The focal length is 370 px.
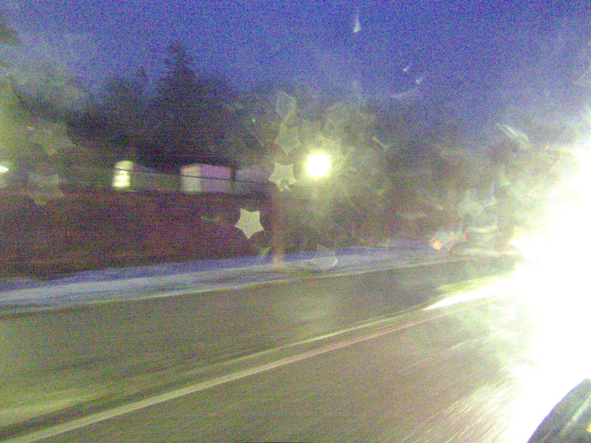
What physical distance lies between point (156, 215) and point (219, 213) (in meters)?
4.36

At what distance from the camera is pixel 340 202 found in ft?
104

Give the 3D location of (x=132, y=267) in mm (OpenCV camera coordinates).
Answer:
(-6158, 1658, 13594)

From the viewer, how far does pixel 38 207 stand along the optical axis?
1379cm

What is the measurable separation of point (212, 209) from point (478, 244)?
18.2 metres

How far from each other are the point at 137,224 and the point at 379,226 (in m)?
19.1

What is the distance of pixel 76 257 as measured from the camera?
48.5 feet

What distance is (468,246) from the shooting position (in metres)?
24.2

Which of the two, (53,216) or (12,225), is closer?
(12,225)

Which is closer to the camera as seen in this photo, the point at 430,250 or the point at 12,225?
the point at 12,225

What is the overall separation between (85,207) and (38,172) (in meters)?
4.29

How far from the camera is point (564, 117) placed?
25543 mm

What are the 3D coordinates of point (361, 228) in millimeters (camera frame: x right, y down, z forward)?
(5028, 527, 28626)

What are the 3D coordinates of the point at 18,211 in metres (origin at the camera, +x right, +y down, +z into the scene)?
(-10.38, -0.35, 13.25)

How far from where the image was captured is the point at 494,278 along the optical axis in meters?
9.11

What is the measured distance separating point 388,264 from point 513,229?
2494cm

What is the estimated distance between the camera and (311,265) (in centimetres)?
1379

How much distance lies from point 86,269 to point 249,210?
1219 cm

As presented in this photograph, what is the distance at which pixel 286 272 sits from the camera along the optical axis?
1064cm

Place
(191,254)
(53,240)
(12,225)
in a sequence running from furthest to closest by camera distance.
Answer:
(191,254) > (53,240) > (12,225)

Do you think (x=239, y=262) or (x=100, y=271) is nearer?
(x=100, y=271)

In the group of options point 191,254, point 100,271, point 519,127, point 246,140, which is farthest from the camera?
point 519,127

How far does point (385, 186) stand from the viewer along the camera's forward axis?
34978 millimetres
